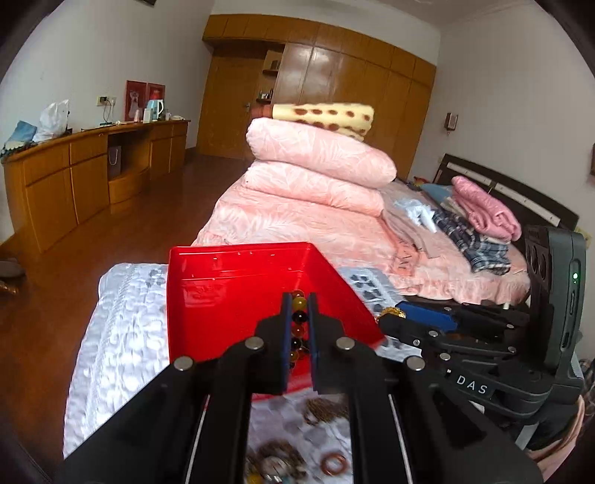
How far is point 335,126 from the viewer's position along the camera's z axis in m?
0.868

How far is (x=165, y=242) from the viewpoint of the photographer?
4.055 ft

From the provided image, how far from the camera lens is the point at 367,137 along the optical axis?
119.47 inches

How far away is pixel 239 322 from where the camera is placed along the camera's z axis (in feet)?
1.003

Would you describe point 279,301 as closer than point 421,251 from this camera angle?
Yes

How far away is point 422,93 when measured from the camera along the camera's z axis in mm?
2600

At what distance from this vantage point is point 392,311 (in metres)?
0.179

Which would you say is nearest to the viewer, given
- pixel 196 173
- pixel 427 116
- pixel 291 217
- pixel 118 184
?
pixel 291 217

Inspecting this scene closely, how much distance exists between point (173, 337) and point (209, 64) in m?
4.402

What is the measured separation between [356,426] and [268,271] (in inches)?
14.72

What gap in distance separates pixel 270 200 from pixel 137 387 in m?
0.802

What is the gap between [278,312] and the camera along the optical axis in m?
0.342

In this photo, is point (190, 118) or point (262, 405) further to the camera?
point (190, 118)

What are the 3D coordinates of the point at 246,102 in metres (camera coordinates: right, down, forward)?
(-0.867, -2.338, 3.173)

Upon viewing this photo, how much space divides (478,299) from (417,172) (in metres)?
2.602

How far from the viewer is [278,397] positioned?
0.725ft

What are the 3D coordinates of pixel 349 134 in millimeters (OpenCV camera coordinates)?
(221, -486, 916)

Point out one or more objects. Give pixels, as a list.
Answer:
- bead bracelet (299, 324)
